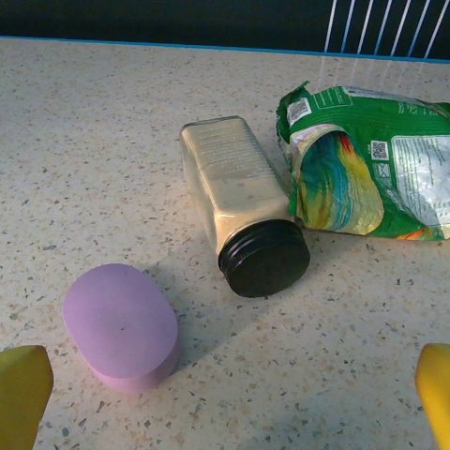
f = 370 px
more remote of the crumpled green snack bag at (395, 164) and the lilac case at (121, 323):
crumpled green snack bag
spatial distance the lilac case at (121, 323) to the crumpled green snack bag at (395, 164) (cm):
17.8
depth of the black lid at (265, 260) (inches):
6.6
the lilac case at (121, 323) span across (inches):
1.6
